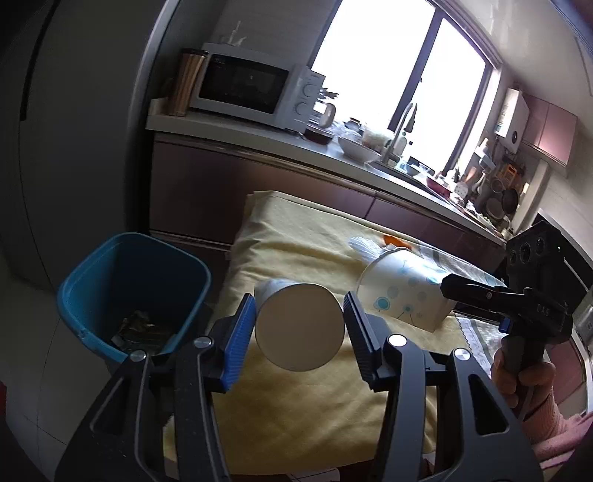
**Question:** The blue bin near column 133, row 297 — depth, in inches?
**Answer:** The blue bin near column 133, row 297 sits about 13.1 inches away.

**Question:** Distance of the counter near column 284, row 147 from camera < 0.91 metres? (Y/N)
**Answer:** Y

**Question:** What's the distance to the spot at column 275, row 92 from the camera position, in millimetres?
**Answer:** Roughly 636 millimetres.

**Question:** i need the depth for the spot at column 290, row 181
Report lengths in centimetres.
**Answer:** Somewhere near 65.4 centimetres.

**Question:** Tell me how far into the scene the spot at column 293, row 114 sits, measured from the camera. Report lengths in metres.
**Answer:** Roughly 0.719 metres from the viewpoint.

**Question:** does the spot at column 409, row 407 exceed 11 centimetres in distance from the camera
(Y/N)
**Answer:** N

